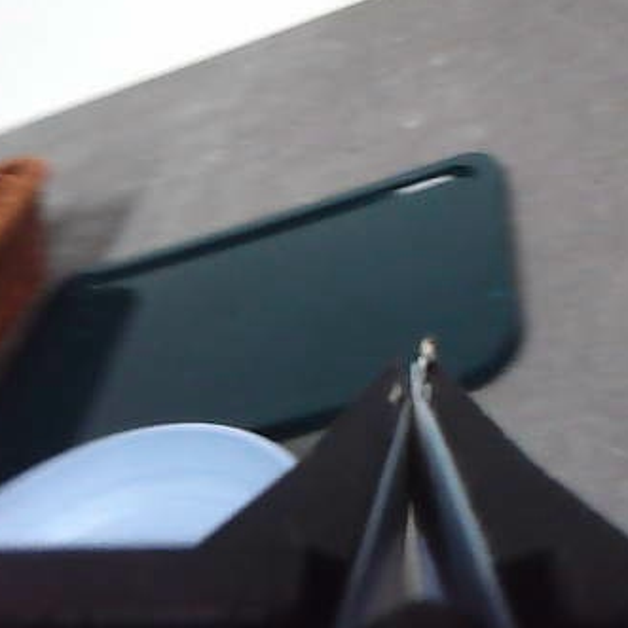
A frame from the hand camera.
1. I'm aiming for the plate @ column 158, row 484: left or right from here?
left
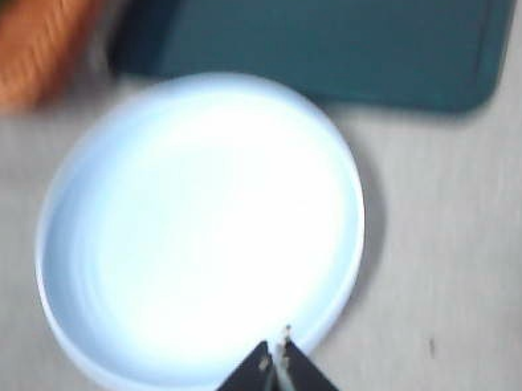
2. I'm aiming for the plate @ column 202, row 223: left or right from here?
left
